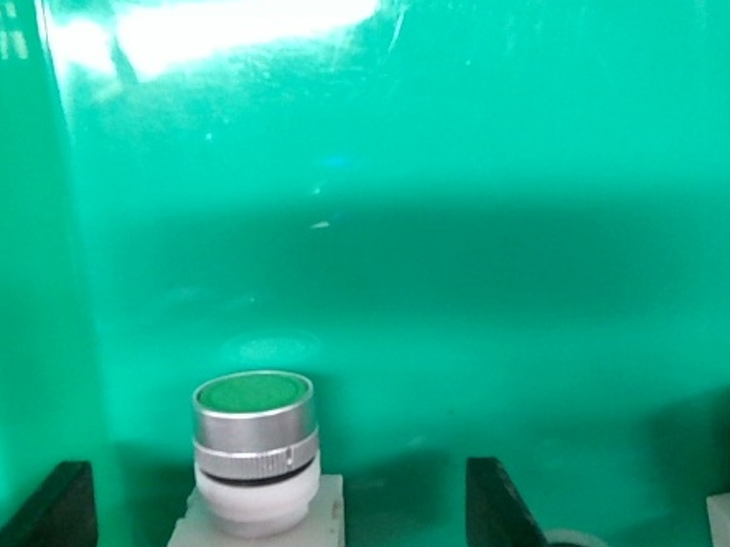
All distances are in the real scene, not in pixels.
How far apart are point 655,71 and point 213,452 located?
12.3 cm

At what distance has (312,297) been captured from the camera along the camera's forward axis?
148mm

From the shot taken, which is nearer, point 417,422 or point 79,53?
point 79,53

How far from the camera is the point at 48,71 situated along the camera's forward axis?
13.5cm

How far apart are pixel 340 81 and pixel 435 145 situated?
0.025 metres

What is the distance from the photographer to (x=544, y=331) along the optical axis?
15.1cm

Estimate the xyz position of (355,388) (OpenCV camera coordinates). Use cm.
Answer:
(-0.3, 2.7, 15.3)

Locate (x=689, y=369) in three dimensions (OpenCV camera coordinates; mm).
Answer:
(75, 22, 153)

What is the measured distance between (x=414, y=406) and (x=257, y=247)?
0.053 m

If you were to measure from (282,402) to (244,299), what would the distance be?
0.092 feet

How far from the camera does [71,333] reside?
0.143 meters

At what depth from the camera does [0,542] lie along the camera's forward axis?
112 mm

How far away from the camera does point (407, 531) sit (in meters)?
0.161

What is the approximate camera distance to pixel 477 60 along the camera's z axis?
0.137 meters

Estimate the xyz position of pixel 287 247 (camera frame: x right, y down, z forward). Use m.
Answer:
(-0.018, -0.006, 0.145)

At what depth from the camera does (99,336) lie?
148mm

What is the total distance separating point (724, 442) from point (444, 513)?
0.225 feet

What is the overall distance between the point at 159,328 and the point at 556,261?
0.305ft

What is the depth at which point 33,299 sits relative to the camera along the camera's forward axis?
0.134m
